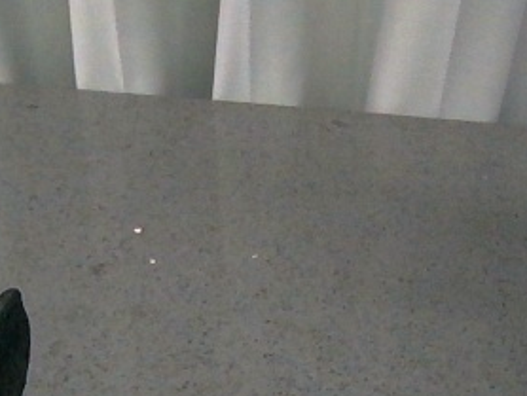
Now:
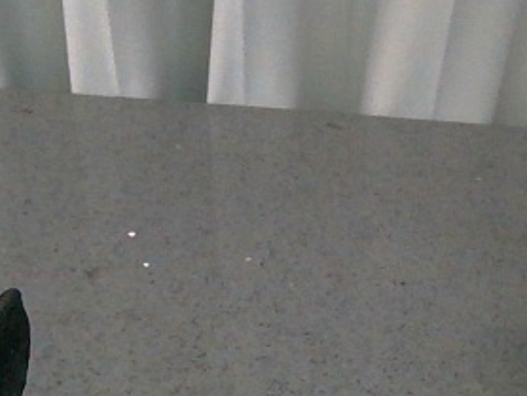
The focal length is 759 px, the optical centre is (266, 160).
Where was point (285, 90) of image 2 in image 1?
[290, 87]
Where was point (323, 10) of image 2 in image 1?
[329, 7]
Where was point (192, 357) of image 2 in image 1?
[199, 353]
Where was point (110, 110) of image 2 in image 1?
[116, 106]
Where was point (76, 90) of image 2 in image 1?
[82, 85]
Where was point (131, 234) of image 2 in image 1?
[137, 230]
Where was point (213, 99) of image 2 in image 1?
[218, 96]
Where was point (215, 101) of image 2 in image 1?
[220, 98]
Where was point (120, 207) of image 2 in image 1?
[126, 203]
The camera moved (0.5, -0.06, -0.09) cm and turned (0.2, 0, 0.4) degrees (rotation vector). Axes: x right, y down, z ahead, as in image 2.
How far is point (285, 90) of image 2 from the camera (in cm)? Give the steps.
Same point in image 1: (290, 87)
Lens distortion: small
Without the rotation = (290, 87) rotated by (-0.2, 0, -0.4) degrees = (289, 90)
Shift in x = 289 − 285 = 4 px, too small to triangulate
Estimated depth ≈ 69.6 cm
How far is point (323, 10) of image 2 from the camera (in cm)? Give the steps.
Same point in image 1: (329, 7)
Lens distortion: small
Without the rotation = (329, 7) rotated by (-0.2, 0, -0.4) degrees = (328, 9)
Shift in x = 328 − 323 = 5 px, too small to triangulate
Estimated depth ≈ 66.5 cm
